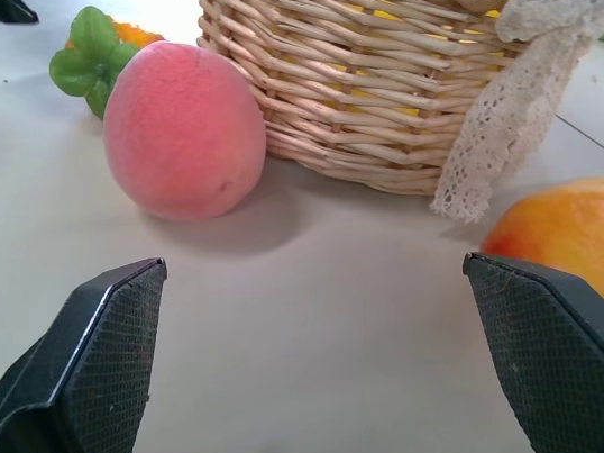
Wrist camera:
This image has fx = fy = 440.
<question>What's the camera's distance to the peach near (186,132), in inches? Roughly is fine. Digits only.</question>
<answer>7</answer>
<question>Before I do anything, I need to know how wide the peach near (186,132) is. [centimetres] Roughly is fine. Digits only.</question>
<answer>6</answer>
